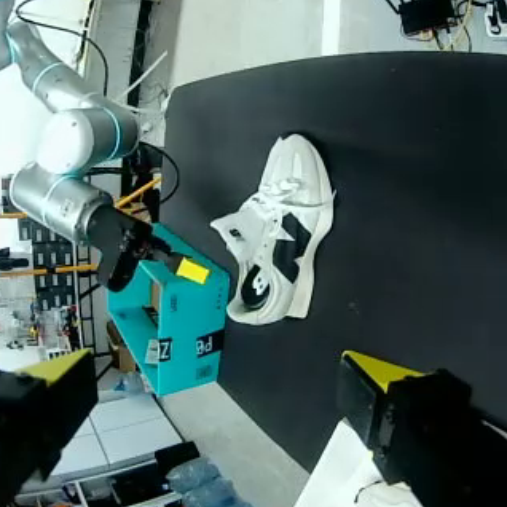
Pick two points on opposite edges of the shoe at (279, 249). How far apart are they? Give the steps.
True span ≈ 23.1 cm
Edges: (264, 171), (293, 316)
Span in the image = √((293 - 264)² + (316 - 171)²) = 148 px
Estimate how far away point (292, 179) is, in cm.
45.1
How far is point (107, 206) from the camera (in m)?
0.488
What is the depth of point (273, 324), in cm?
58.9
